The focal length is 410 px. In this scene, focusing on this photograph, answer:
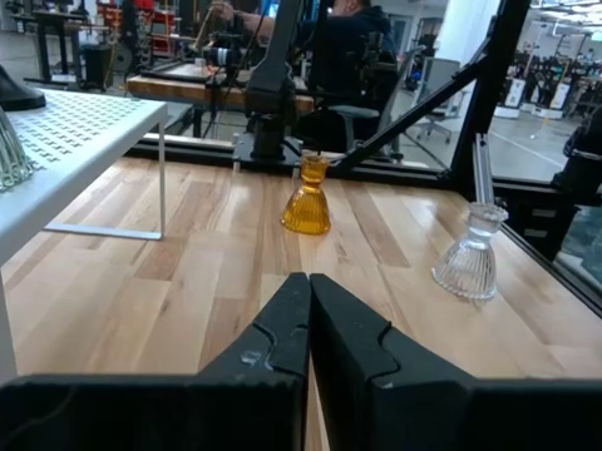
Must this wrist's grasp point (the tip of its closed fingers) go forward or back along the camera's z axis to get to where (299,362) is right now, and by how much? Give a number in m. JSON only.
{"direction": "back", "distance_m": 0.048}

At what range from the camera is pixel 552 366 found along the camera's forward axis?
0.35 meters

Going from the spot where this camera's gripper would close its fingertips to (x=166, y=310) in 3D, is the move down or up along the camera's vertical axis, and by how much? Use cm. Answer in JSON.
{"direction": "down", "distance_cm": 5.2}

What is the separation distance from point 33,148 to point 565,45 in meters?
4.00

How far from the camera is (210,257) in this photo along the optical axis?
0.42m

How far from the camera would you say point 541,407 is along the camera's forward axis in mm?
35

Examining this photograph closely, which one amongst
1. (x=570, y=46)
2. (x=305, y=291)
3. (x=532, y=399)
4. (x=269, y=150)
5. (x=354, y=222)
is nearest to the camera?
(x=532, y=399)

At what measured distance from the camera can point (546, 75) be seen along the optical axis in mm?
3393

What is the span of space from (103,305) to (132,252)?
83 mm

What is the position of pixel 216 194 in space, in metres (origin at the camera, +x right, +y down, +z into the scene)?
(-0.122, -0.044, 0.576)

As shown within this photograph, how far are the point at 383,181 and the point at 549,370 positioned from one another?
1.615ft

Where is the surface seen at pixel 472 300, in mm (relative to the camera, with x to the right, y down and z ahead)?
(176, 77, 428)

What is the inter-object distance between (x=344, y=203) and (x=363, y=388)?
57.0 centimetres

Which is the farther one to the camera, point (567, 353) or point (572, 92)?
point (572, 92)

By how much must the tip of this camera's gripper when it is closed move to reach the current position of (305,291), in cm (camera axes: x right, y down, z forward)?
(-0.3, -0.5, -1.7)

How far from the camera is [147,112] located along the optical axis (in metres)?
0.35

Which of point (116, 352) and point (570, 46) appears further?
point (570, 46)

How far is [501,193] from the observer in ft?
2.73

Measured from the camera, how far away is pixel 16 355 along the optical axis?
274mm

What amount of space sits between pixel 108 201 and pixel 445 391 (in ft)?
1.78

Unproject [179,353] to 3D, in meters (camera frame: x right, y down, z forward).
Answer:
(-0.091, 0.096, 0.299)

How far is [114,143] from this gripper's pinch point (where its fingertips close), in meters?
0.21

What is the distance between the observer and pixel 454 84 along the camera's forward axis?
2.492 ft

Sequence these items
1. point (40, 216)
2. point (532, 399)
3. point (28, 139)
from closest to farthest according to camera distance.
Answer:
point (532, 399), point (40, 216), point (28, 139)

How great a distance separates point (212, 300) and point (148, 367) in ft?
0.29

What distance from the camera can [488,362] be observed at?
1.138 feet

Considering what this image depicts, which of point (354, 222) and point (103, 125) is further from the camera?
point (354, 222)
